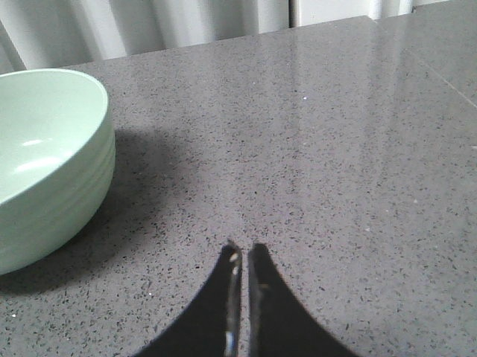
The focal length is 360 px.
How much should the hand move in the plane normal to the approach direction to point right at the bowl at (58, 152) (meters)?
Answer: Left 0.175 m and down 0.038 m
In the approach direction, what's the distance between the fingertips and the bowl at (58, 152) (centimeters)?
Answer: About 24.6 cm
